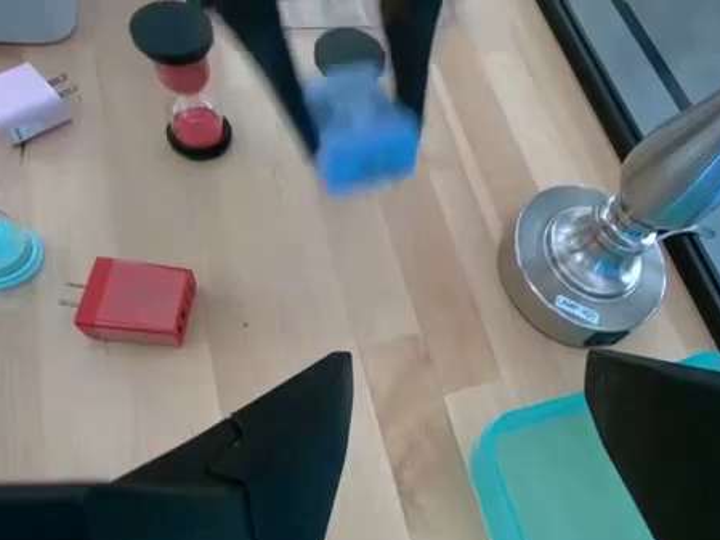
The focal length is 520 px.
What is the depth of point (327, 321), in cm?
36.3
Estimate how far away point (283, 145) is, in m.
0.41
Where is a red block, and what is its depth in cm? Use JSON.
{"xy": [138, 294], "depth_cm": 31.5}
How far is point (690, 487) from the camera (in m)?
0.07
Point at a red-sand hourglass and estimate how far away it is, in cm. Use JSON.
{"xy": [170, 26], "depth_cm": 31.1}
